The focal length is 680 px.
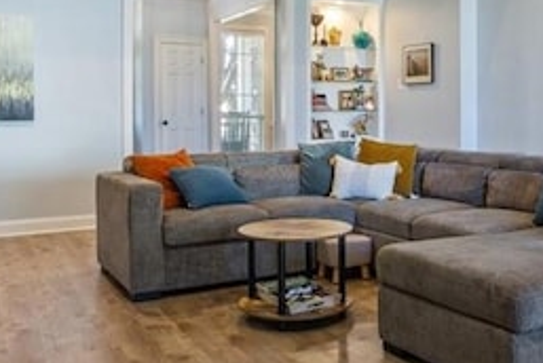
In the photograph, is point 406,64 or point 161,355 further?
point 406,64

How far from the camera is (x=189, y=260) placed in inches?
162

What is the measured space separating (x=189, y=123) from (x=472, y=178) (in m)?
4.90

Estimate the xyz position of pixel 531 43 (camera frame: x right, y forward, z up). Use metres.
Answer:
(2.24, 5.52, 1.19)

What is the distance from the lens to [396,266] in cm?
289

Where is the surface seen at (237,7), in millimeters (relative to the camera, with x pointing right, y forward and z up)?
(-383, 8266, 2127)

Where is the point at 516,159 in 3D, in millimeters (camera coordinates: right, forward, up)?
(1624, 4305, 144)

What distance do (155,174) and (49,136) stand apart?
2.11 meters

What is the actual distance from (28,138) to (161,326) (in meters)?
3.19

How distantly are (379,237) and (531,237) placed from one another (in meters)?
1.43

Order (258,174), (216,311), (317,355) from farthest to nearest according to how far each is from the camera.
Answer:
(258,174) > (216,311) > (317,355)

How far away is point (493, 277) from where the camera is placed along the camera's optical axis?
7.85 feet

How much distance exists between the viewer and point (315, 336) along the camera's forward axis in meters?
3.30

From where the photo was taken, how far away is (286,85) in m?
7.03

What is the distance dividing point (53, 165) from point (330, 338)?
12.4ft

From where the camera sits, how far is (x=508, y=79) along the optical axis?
19.1ft

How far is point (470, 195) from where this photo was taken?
4488 millimetres

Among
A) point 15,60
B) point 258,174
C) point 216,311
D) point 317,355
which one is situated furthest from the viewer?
point 15,60

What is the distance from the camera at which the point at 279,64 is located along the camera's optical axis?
277 inches

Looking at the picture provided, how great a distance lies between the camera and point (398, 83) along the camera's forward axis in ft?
23.1

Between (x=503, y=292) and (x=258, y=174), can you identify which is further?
(x=258, y=174)

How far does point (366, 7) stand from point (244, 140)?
8.04ft

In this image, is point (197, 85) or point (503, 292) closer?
point (503, 292)
